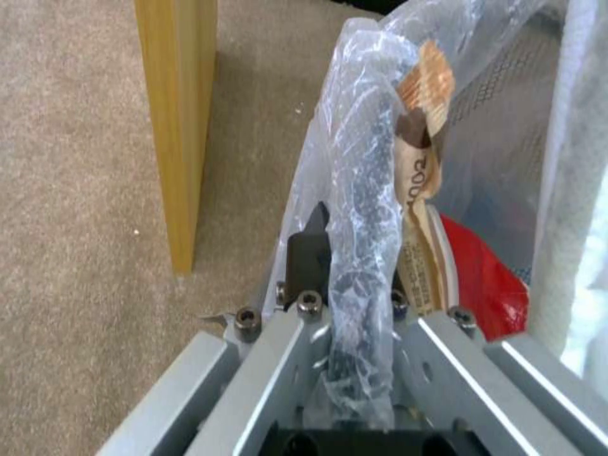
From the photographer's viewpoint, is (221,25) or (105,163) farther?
(221,25)

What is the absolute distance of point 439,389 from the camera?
0.083 metres

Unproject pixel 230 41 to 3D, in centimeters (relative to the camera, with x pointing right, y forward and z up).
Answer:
(-15.2, 64.1, 29.1)

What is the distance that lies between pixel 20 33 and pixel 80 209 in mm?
299

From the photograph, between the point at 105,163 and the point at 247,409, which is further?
the point at 105,163

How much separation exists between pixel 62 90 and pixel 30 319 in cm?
28.8

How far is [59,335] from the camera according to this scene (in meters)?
0.345

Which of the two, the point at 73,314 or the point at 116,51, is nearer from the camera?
the point at 73,314

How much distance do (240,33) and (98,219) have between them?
1.368 feet

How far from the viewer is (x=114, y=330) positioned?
362mm

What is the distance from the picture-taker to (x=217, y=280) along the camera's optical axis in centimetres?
42.1

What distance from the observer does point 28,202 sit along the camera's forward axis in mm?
400

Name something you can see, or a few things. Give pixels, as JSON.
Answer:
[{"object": "crinkled clear bag", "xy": [354, 190]}, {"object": "red cup", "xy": [487, 279]}]

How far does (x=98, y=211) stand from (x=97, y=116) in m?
0.138

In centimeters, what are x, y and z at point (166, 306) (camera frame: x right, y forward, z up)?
(-17.3, 38.9, -7.4)

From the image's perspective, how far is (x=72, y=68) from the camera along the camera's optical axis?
0.509m

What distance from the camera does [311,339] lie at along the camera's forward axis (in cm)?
9.6

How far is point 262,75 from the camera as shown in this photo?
0.623m
